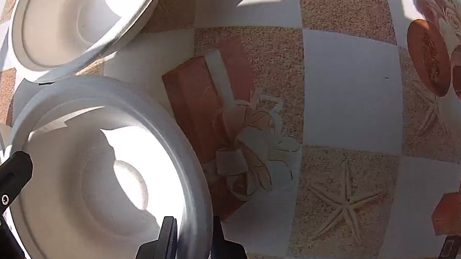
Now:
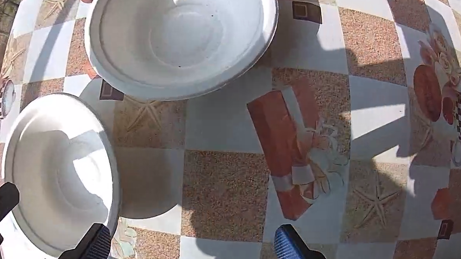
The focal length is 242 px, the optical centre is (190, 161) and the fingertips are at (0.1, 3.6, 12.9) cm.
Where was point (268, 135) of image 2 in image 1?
[185, 113]
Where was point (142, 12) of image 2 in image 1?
out of view
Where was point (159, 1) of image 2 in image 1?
out of view
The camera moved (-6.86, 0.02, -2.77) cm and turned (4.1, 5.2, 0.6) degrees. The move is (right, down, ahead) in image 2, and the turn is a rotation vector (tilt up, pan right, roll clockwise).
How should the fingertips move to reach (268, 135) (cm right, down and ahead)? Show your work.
In image 1: (185, 113)
Lens distortion: small
Corrected for the turn = (185, 113) rotated by (-4.1, -5.2, -0.6) degrees = (163, 131)
Disparity in x = 163 - 268 = -105 px
Pixels from centre = 163 - 190 = -27 px
Depth = (focal length · move right - pixels from centre · move ahead) / disparity = (242 · (-6.86) - (-27) · (-2.77)) / (-105) = (-1660.12 - 74.79) / (-105) = -1734.91 / (-105) = 16.5 cm
Right of the camera ≈ 5.5 cm
Down from the camera ≈ -1.8 cm
Offset = (right, down, depth) - fingertips = (5.5, -1.8, 16.5) - (0.1, 3.6, 12.9) = (5.4, -5.4, 3.6) cm
Between the fingers? no
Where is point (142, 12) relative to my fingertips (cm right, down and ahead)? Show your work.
In image 1: out of view, so can't triangulate
Depth ≈ 16.4 cm
Right of the camera ≈ -3.8 cm
Down from the camera ≈ -11.9 cm
Offset = (right, down, depth) - fingertips = (-3.8, -11.9, 16.4) - (0.1, 3.6, 12.9) = (-3.9, -15.5, 3.5) cm
Between the fingers? no
